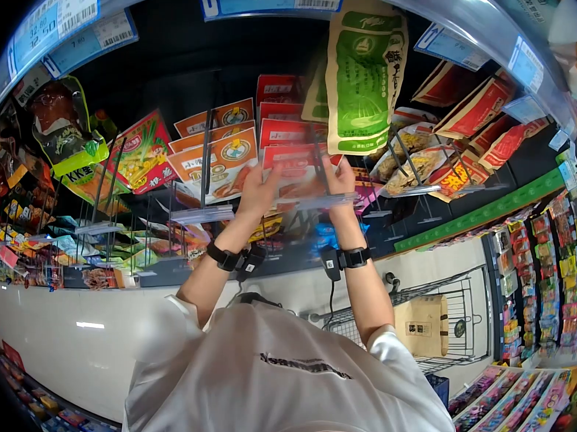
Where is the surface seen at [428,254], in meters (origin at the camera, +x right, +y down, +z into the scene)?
(1.221, 0.342, 1.683)

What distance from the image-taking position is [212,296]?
0.376 metres

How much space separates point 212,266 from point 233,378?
203 mm

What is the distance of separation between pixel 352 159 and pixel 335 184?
0.344 metres

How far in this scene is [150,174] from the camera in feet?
1.496

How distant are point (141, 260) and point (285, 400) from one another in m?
1.040

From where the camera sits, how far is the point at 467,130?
0.328m

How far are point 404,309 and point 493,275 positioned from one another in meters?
1.729

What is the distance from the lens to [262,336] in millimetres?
315

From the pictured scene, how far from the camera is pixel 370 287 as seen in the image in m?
0.390

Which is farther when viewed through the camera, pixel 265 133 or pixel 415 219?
pixel 415 219

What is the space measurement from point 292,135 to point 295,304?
1.224m

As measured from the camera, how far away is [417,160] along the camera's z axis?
0.473 meters

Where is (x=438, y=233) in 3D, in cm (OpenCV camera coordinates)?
(57.6, 6.7, 73.3)

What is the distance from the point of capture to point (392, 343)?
0.323 metres

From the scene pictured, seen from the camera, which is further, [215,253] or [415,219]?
[415,219]

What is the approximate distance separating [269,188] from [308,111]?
14.4 centimetres

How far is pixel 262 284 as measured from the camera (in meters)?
1.445

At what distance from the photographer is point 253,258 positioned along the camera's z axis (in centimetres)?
40.9

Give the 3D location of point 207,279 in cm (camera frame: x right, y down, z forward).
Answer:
(-14.0, 10.8, 36.0)
